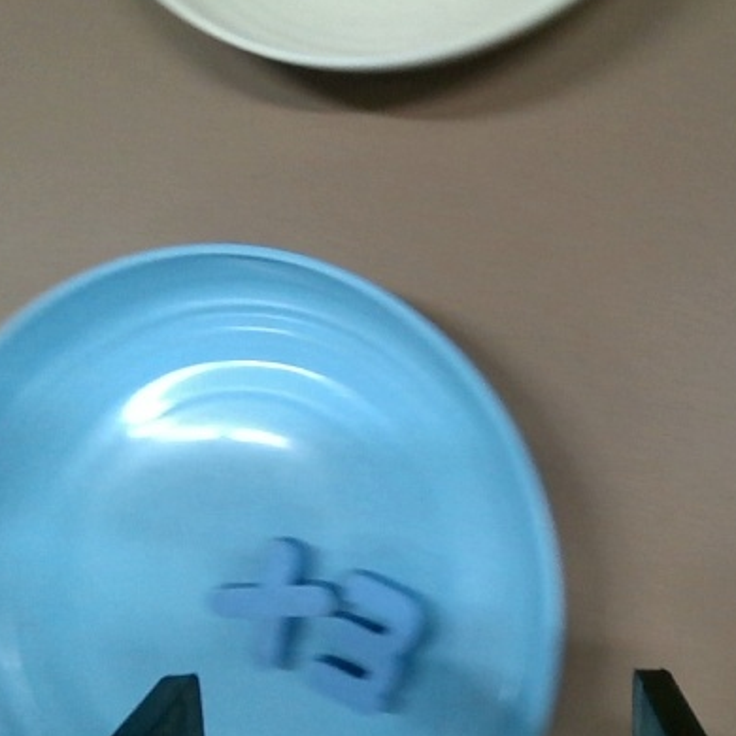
fingers to the blue plate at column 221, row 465 forward along the approach axis (cm)	7.4
Camera frame vertical offset sign from the tool axis for the blue plate	up
the blue plate left/right from fingers (cm; use signs: + is right)	-6.7
